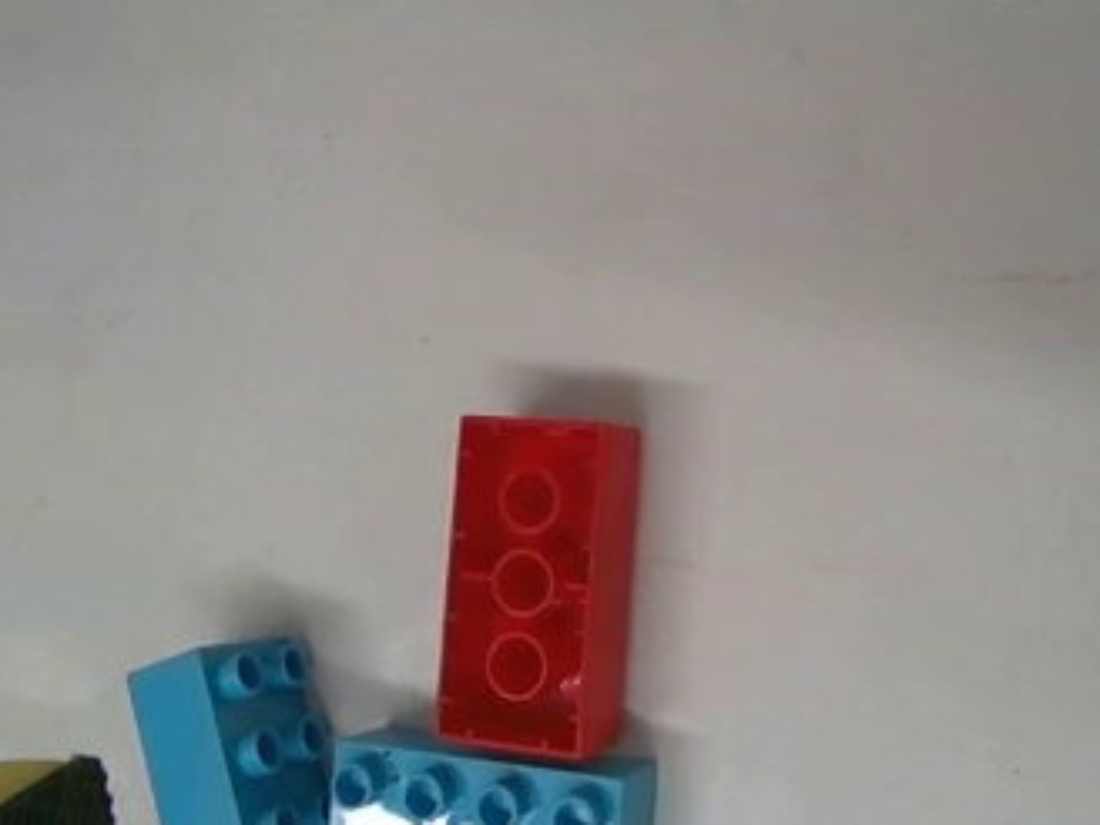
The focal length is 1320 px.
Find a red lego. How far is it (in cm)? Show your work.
Location: (544, 494)
Edges: (527, 754), (550, 419)
Size in pixels = sqrt((550 - 527)^2 + (754 - 419)^2) = 336 px
Physical size: about 6.4 cm
Distance = focal length * physical size / size in pixels = 1320 * 6.4 / 336 = 25.1 cm
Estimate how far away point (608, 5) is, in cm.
28.6
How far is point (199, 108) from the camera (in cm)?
31.7
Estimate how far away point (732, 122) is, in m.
0.27
